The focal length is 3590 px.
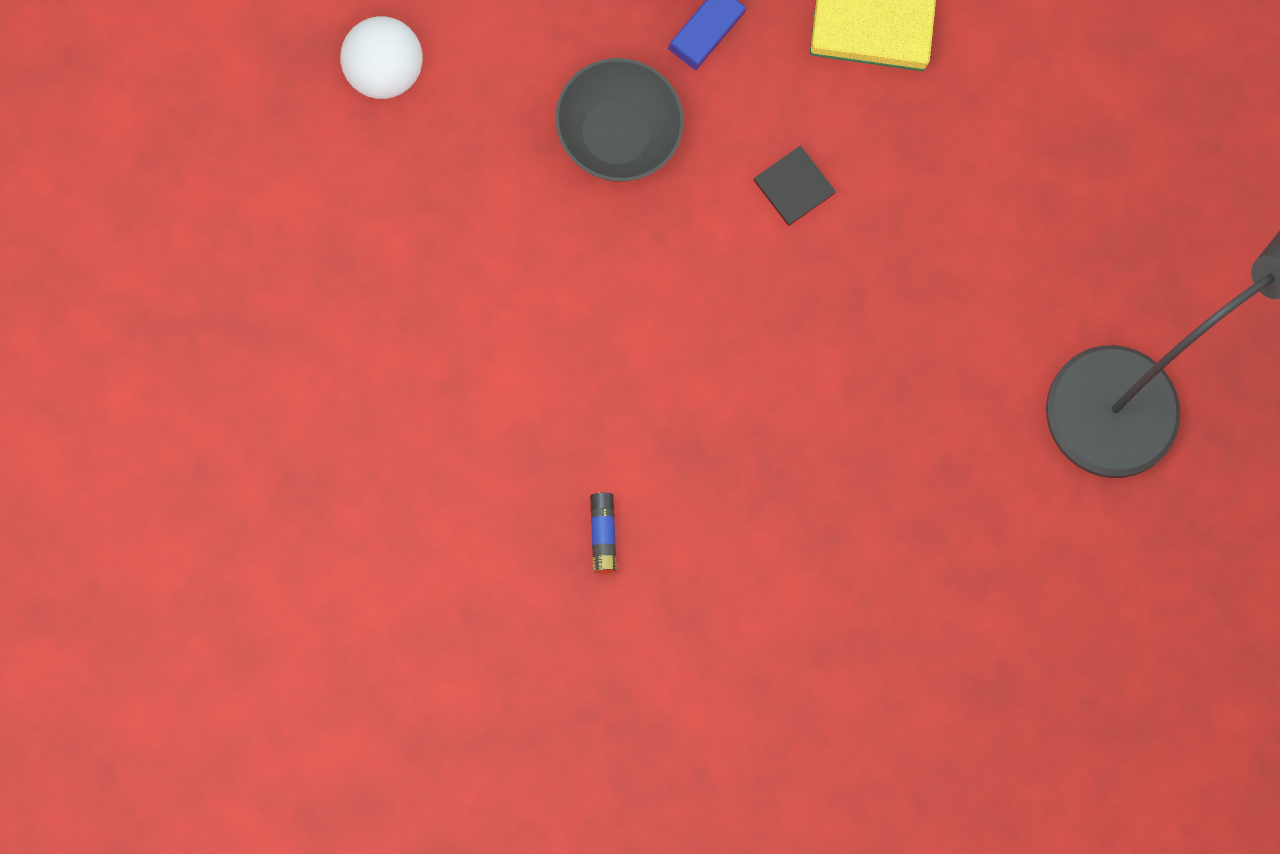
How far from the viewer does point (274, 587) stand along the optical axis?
10.421 feet

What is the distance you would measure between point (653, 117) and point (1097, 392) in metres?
0.48

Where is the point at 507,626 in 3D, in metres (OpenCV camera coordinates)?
(-0.118, 0.177, 3.188)

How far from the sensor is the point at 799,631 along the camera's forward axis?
321.1 cm

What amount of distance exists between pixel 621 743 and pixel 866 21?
0.71m

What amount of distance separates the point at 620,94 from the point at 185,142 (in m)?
0.40

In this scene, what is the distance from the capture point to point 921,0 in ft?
10.93

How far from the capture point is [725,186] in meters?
3.30

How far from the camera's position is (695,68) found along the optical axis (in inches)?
130.53

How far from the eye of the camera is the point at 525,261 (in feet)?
10.71

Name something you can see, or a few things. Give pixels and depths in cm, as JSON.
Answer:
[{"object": "ball", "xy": [381, 57], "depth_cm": 322.0}, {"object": "battery", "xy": [603, 533], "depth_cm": 319.3}]

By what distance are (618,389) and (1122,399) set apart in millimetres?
454

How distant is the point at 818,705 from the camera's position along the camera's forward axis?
125.90 inches

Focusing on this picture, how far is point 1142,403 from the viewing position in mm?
3271

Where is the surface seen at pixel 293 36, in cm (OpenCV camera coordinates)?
(-31.8, -35.9, 329.3)
